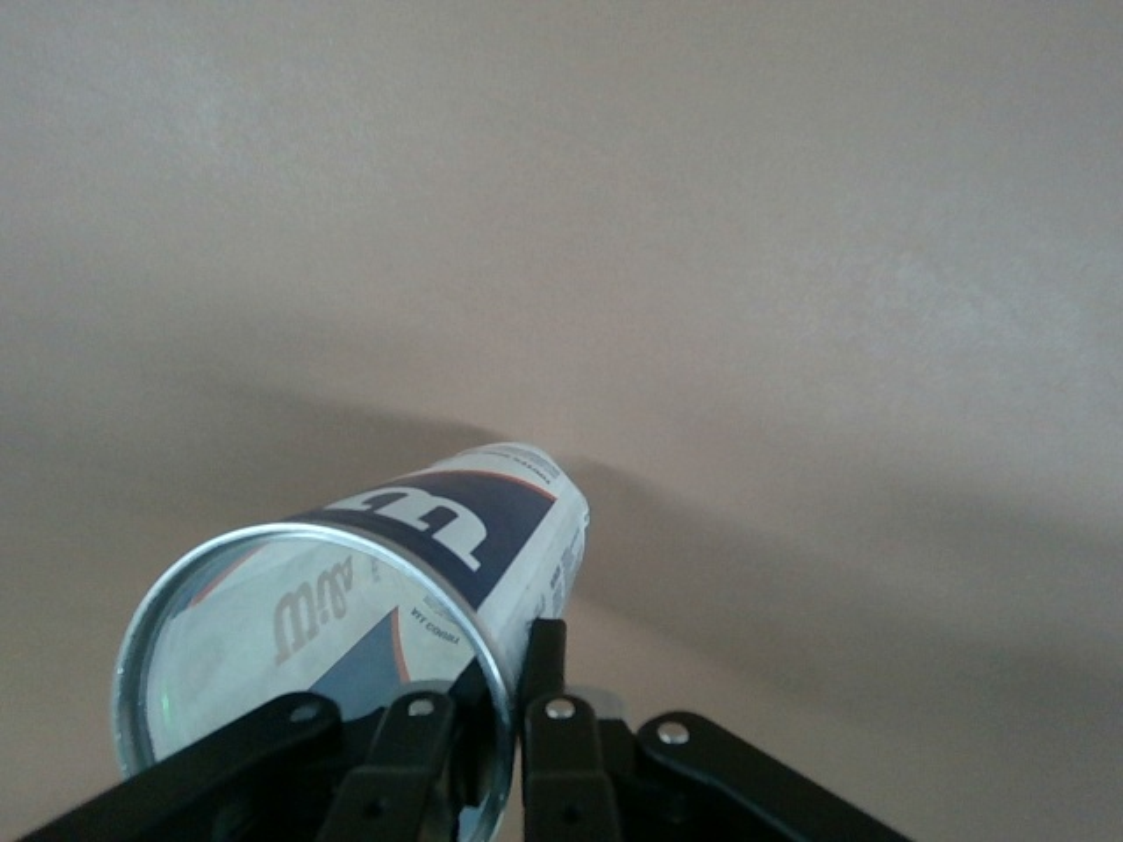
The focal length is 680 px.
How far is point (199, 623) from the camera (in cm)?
15.1
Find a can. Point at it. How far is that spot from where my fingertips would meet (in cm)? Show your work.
Where the fingertips would meet: pixel (524, 685), depth ~ 16.4 cm
Can: pixel (357, 600), depth ~ 19.3 cm
Forward = object depth - fingertip depth = 19.3 - 16.4 = 2.9 cm
Right of the fingertips ~ -4.9 cm
Down from the fingertips ~ -1.3 cm
Straight-line distance = sqrt(forward**2 + right**2 + down**2) = sqrt(2.9**2 + (-4.9)**2 + (-1.3)**2) = 5.8 cm
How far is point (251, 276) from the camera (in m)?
0.354
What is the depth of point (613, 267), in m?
0.348
